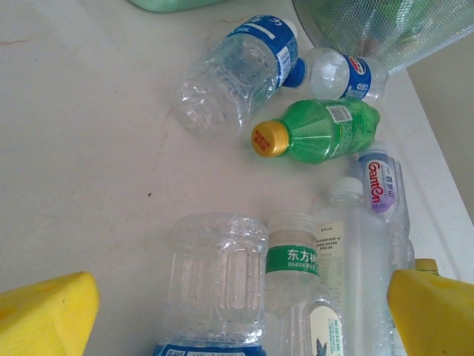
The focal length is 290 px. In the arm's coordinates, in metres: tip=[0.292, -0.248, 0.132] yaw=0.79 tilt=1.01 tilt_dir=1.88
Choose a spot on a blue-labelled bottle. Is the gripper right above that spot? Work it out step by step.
Blue-labelled bottle: at (237, 70)
Where the gripper would land: (135, 293)
Offset right in the image ~ 0.035 m
Offset up in the image ~ 0.147 m
Image right, in the arm's axes = (cos(yaw), sin(yaw)) = (cos(0.79), sin(0.79)) = (0.704, 0.710)
Image up, in the arm's axes = (-sin(yaw), cos(yaw)) = (-0.710, 0.704)
Move = offset right * image right + offset up * image up = 0.035 * (0.704, 0.710) + 0.147 * (-0.710, 0.704) = (-0.080, 0.128) m
New position = tip + move = (0.292, -0.248) + (-0.080, 0.128) = (0.212, -0.120) m
Length of the move = sqrt((-0.080)**2 + 0.128**2) = 0.151 m
Lined up (within 0.02 m)? 0.151 >= 0.02, so no
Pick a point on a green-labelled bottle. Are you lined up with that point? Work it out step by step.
Green-labelled bottle: at (292, 274)
Where the gripper would land: (135, 293)
Offset right in the image ~ 0.096 m
Offset up in the image ~ 0.012 m
Image right, in the arm's axes = (cos(yaw), sin(yaw)) = (cos(0.79), sin(0.79)) = (0.704, 0.710)
Image up, in the arm's axes = (-sin(yaw), cos(yaw)) = (-0.710, 0.704)
Move = offset right * image right + offset up * image up = 0.096 * (0.704, 0.710) + 0.012 * (-0.710, 0.704) = (0.059, 0.077) m
New position = tip + move = (0.292, -0.248) + (0.059, 0.077) = (0.351, -0.171) m
Length of the move = sqrt(0.059**2 + 0.077**2) = 0.097 m
Lined up (within 0.02 m)? 0.097 >= 0.02, so no
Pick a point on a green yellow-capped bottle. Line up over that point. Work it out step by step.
Green yellow-capped bottle: at (318, 132)
Where the gripper would land: (135, 293)
Offset right in the image ~ 0.124 m
Offset up in the image ~ 0.129 m
Image right, in the arm's axes = (cos(yaw), sin(yaw)) = (cos(0.79), sin(0.79)) = (0.704, 0.710)
Image up, in the arm's axes = (-sin(yaw), cos(yaw)) = (-0.710, 0.704)
Move = offset right * image right + offset up * image up = 0.124 * (0.704, 0.710) + 0.129 * (-0.710, 0.704) = (-0.004, 0.179) m
New position = tip + move = (0.292, -0.248) + (-0.004, 0.179) = (0.288, -0.069) m
Length of the move = sqrt((-0.004)**2 + 0.179**2) = 0.179 m
Lined up before the move (within 0.02 m)? 0.179 >= 0.02, so no
